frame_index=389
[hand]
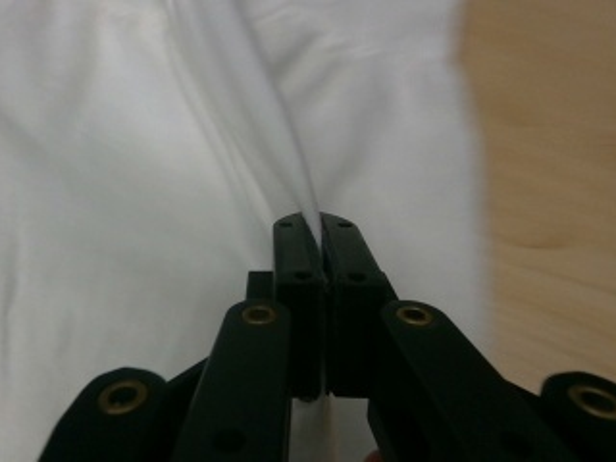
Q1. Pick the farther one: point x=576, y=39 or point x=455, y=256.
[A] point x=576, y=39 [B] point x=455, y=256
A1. A

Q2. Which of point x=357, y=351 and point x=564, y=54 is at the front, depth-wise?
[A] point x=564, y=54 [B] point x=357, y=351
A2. B

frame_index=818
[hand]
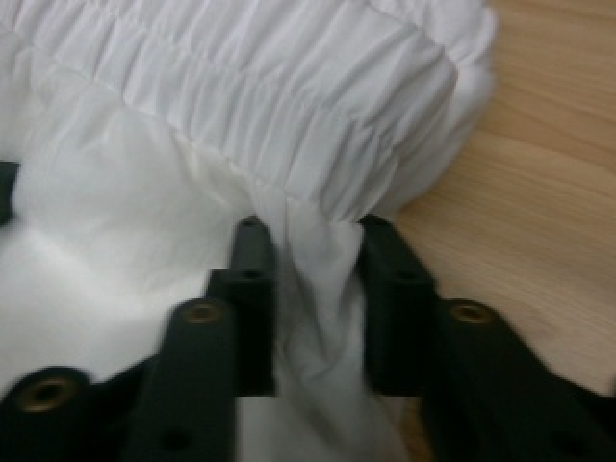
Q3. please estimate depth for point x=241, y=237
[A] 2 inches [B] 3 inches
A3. B

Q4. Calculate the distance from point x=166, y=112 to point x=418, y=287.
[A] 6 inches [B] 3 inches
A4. B

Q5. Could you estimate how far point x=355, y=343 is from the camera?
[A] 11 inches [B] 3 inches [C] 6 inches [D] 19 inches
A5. B

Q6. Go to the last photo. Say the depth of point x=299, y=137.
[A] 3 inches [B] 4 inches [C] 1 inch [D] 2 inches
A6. B

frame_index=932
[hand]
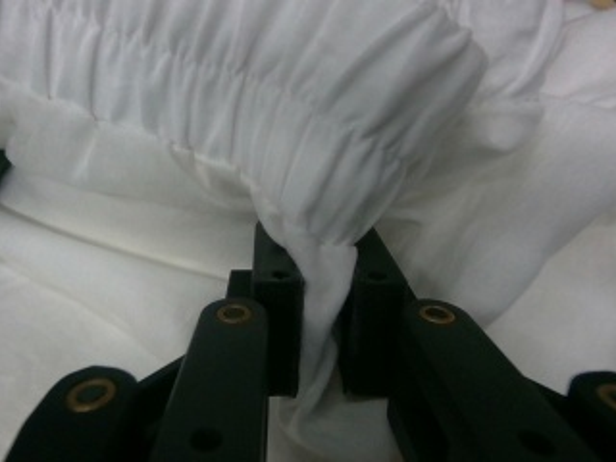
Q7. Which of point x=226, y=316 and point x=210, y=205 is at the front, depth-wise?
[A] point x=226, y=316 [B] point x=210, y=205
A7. A

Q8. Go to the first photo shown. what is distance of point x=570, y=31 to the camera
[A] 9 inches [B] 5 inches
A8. A

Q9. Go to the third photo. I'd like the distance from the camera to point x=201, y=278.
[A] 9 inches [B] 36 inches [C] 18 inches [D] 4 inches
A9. D

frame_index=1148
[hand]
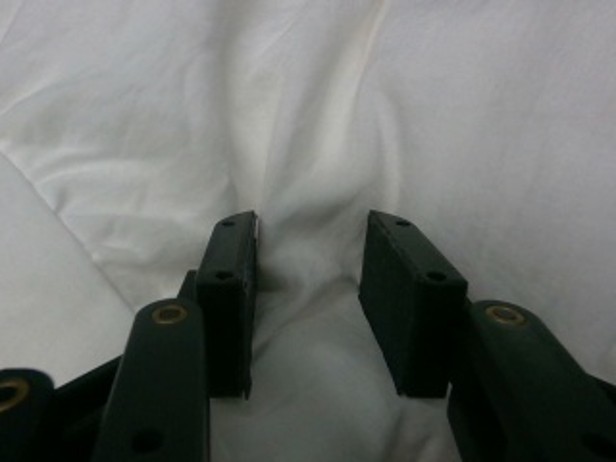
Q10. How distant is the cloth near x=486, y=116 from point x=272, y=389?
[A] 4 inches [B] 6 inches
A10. A

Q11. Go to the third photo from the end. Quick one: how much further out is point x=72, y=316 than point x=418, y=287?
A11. 1 inch

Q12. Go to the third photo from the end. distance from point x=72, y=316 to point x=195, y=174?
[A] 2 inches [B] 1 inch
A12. A

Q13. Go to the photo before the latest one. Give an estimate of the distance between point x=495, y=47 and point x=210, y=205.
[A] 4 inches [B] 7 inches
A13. A

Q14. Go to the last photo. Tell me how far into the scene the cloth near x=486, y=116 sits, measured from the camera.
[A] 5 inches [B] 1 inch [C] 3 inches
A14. A

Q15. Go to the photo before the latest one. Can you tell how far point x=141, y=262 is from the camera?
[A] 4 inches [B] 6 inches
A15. A

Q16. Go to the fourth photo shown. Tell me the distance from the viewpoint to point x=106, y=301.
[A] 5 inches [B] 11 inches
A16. A

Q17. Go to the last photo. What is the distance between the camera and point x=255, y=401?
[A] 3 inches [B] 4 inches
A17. B

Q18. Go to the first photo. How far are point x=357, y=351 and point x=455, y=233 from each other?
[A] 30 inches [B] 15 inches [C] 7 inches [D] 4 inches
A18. D

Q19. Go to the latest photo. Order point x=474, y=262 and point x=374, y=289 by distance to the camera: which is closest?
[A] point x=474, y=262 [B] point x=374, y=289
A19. B

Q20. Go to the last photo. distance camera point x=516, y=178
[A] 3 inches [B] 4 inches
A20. B

